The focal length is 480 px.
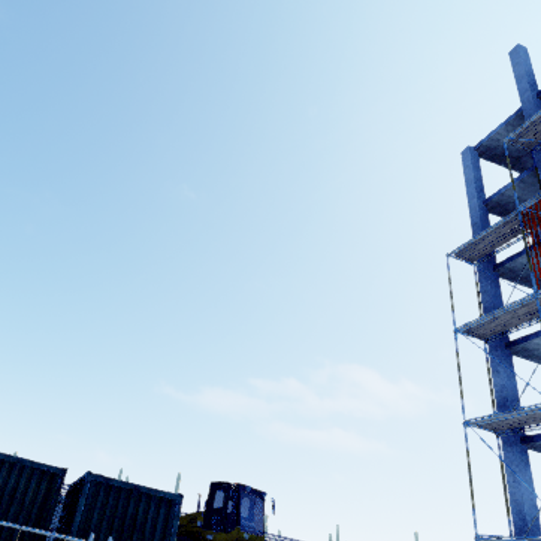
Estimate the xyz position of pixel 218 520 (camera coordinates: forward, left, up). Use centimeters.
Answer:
(1612, 191, -836)

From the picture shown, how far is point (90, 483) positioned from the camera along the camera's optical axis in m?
10.9

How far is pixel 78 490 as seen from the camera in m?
11.8

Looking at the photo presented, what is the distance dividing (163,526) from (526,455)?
15608 millimetres

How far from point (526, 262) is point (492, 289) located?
240cm

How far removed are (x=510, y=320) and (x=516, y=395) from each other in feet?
10.6

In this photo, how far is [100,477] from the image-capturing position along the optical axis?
11.1m

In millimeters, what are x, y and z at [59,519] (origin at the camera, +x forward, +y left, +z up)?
(15212, 7197, -8362)

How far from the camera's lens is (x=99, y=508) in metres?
10.8

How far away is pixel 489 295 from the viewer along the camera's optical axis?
965 inches

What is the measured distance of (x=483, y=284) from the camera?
25070 mm

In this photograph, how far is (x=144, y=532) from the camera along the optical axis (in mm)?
11055

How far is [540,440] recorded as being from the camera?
20.4m

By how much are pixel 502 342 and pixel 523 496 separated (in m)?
6.21

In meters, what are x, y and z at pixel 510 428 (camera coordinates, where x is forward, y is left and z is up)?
(20.53, -8.83, -6.03)

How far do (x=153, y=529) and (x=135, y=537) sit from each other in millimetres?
459

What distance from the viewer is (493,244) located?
78.4 feet
